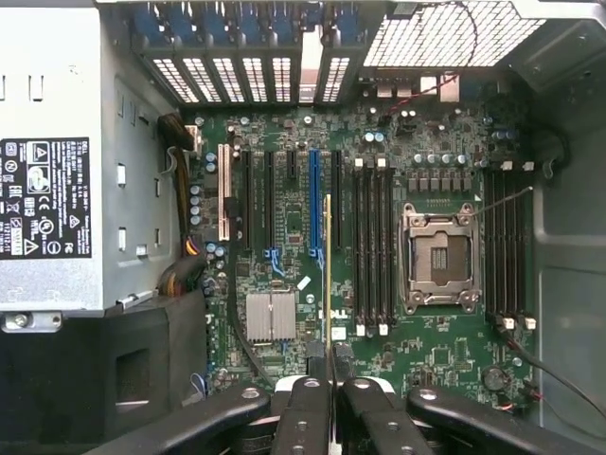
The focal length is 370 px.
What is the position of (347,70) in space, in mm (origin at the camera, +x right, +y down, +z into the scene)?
(34, -119, 272)

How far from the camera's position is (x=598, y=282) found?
279 mm

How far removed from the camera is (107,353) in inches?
7.71

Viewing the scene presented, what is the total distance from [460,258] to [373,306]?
0.093 metres

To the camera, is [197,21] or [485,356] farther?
[485,356]

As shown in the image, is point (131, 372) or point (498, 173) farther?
point (498, 173)

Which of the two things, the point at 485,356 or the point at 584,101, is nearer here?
the point at 584,101

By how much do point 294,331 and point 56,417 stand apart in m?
0.188

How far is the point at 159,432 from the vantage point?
0.082 meters

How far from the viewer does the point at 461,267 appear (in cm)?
34.5

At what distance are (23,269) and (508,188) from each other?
379mm

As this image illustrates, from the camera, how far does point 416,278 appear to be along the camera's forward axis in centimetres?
34.3

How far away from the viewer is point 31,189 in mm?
195

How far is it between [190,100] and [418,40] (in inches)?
7.58

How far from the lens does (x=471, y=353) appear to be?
0.347m

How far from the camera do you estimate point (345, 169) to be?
0.345 metres

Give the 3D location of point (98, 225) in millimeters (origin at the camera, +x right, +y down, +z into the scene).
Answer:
(-108, -4, 197)

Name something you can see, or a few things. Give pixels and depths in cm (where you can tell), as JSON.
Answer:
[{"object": "processor socket", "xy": [437, 258], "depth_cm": 34.6}, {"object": "loose black cable", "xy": [525, 355]}]
